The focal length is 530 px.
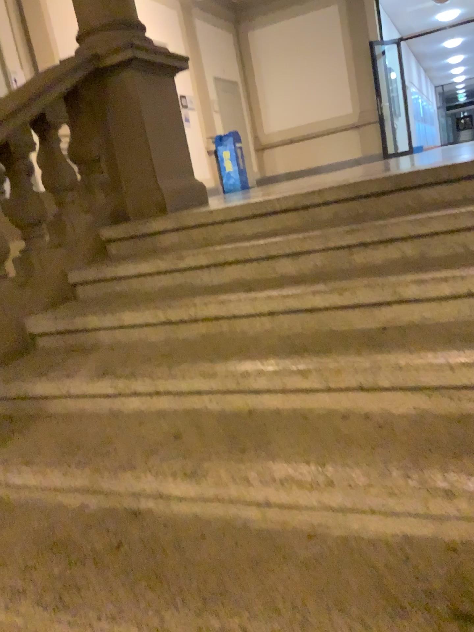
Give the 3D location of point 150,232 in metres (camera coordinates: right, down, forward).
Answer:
(-0.45, -0.41, 2.78)

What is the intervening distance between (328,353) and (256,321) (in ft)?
1.27

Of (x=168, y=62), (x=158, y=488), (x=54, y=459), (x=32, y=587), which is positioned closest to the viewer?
(x=32, y=587)

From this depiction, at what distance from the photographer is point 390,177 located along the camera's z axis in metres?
2.33

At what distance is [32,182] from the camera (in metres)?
2.56

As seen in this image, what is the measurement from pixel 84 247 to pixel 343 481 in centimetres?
199

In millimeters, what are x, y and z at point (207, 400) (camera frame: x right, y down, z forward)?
(-95, 302, 1752)

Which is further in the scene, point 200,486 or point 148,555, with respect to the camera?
point 200,486

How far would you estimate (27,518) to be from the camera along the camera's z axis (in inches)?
63.5

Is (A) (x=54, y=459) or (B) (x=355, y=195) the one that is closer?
(A) (x=54, y=459)

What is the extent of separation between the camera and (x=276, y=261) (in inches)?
86.1

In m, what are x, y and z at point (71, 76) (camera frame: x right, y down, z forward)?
(-0.86, -1.22, 2.77)

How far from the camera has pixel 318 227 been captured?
2250 millimetres

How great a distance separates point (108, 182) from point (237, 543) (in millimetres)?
2320

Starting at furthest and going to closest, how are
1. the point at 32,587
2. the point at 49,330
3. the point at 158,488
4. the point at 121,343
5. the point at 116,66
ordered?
the point at 116,66, the point at 49,330, the point at 121,343, the point at 158,488, the point at 32,587

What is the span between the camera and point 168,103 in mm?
3250

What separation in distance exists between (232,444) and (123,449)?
0.35 meters

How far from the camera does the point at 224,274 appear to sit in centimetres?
227

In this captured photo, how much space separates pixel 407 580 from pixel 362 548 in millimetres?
125

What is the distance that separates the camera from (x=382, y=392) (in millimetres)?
1501

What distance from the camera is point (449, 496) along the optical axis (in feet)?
3.86

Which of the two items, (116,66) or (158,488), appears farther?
(116,66)

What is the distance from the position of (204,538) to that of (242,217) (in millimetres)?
1605
